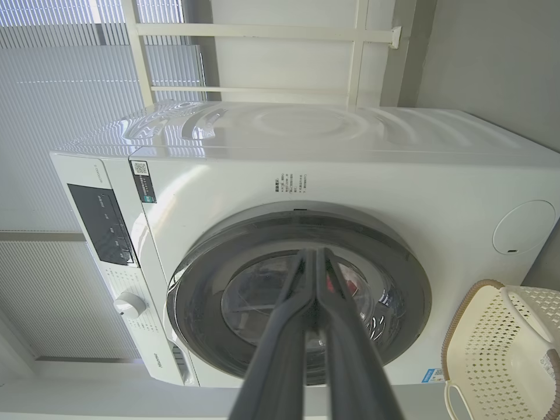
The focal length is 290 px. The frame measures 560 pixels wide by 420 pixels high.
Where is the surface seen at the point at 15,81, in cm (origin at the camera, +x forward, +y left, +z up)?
(104.0, 94.3, 45.9)

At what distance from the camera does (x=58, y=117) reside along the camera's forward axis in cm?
109.7

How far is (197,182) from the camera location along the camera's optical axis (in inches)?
15.53

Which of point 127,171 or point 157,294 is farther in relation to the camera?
point 157,294

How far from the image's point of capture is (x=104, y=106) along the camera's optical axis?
107.4cm

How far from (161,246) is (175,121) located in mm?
221

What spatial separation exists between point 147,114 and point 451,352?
75.5 cm

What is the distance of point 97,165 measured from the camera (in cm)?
40.7

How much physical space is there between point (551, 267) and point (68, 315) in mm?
1961

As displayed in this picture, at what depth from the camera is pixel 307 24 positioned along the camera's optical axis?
913mm

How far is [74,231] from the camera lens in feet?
4.362

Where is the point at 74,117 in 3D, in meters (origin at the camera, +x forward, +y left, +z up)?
(1.095, 0.762, 0.344)

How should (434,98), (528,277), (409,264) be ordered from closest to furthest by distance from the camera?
1. (409,264)
2. (528,277)
3. (434,98)

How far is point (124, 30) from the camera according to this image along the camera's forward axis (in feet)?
3.121

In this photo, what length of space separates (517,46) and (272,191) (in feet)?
1.919

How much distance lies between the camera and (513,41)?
52.1cm

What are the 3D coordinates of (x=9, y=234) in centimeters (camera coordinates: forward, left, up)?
(132.3, 120.9, -10.8)

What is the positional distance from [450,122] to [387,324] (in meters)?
0.396

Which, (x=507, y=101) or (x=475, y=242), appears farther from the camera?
(x=507, y=101)

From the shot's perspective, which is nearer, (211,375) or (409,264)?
(409,264)

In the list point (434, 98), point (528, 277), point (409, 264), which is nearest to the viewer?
point (409, 264)

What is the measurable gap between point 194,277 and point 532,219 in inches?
20.29

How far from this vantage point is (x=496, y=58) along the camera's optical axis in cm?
56.6
